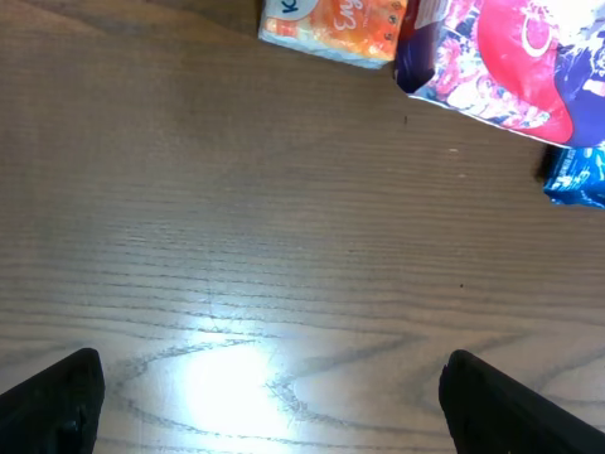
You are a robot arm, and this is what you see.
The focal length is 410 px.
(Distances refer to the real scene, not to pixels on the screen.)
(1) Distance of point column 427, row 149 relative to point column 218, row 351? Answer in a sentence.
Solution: distance from point column 218, row 351 to point column 427, row 149 is roughly 188mm
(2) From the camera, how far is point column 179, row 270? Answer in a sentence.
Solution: Seen from the camera, point column 179, row 270 lies at a depth of 250mm.
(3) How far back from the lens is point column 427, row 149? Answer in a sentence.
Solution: As far as I can tell, point column 427, row 149 is 267mm from the camera.
